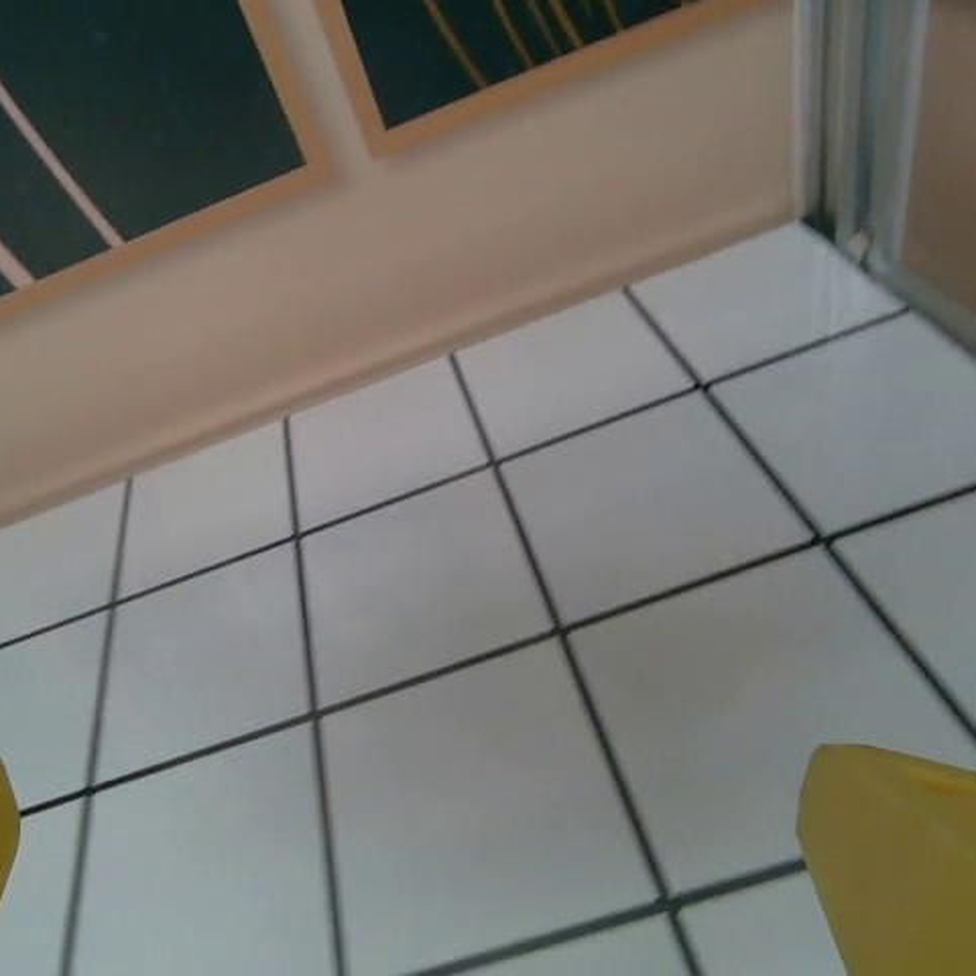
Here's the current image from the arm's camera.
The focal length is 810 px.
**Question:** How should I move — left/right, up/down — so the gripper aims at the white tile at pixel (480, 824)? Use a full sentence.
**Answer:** Aligning the claw with the white tile at pixel (480, 824) in the end effector's frame takes 2.8 centimeters to the right and 14.0 centimeters down.

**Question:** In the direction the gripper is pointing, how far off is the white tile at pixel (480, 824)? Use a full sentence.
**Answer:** The axial distance from the jaws to the white tile at pixel (480, 824) is 11.8 centimeters.

